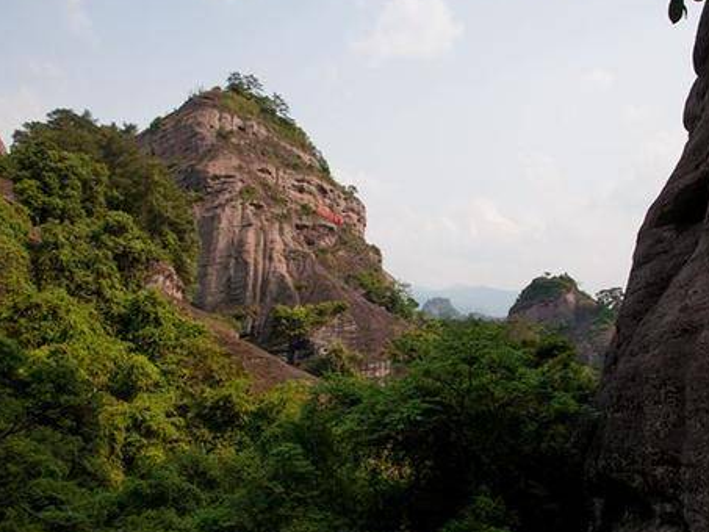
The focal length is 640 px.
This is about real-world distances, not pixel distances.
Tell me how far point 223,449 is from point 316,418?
13065 mm

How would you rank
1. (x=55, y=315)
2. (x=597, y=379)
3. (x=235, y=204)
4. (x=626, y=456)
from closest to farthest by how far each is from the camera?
(x=626, y=456) → (x=597, y=379) → (x=55, y=315) → (x=235, y=204)

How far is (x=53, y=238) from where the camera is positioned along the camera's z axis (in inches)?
1011

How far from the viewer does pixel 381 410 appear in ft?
37.0

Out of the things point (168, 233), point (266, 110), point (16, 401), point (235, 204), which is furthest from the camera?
point (266, 110)

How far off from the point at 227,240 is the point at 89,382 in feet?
106

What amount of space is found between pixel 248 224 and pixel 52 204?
2540cm

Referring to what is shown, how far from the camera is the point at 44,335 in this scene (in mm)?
21739

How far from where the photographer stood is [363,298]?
55517 millimetres

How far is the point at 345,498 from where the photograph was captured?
1117cm

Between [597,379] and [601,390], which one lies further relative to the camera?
[597,379]

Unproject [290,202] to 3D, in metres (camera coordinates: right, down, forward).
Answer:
(-5.87, -5.82, 60.08)

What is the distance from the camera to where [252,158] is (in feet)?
195

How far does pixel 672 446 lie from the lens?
23.9 ft

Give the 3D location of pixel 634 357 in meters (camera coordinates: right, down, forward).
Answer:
(4.04, 1.32, 9.01)

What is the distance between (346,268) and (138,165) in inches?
1063

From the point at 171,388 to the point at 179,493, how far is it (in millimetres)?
9004

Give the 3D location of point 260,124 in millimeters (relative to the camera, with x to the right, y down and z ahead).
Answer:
(-9257, -14029, 65122)

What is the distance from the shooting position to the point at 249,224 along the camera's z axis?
2102 inches

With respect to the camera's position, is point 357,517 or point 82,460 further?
point 82,460

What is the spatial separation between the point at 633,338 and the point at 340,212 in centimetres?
5868

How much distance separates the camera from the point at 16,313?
70.8ft

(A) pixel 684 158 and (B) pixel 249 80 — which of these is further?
(B) pixel 249 80
